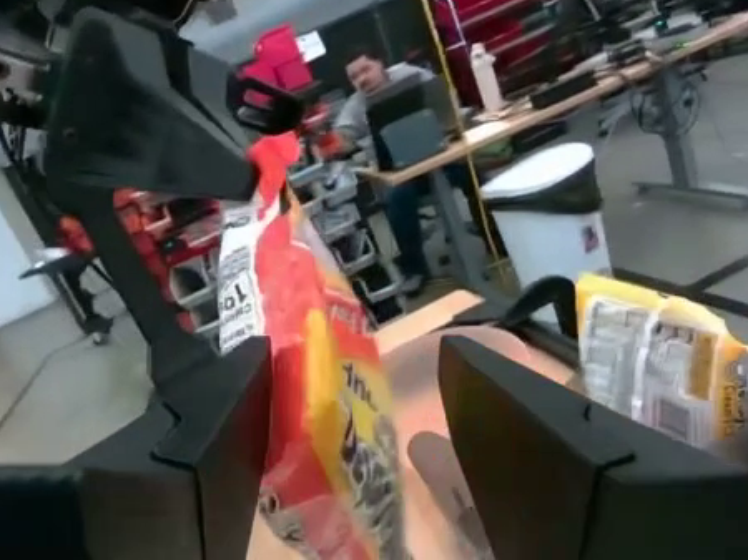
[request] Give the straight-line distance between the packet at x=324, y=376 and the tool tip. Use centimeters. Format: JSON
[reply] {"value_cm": 0.9}
